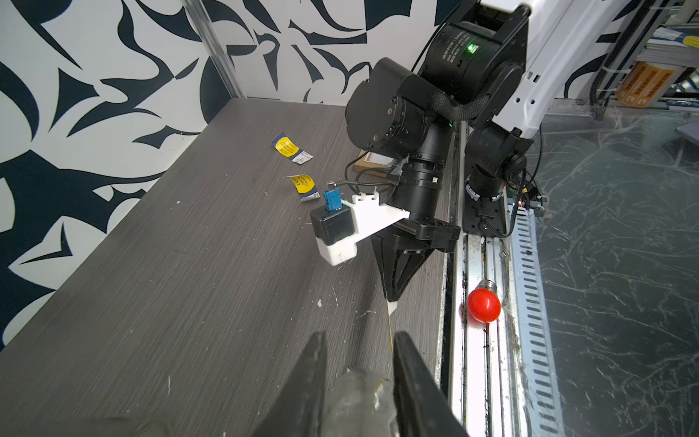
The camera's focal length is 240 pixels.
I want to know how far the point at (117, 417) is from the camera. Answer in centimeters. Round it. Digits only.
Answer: 35
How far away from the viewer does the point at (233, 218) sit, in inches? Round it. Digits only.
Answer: 21
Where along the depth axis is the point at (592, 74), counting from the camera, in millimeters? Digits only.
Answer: 581
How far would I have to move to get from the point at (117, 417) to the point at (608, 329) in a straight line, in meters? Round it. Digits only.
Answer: 0.70
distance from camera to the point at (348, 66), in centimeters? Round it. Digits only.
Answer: 70
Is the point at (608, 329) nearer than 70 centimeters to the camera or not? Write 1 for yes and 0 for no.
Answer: 1
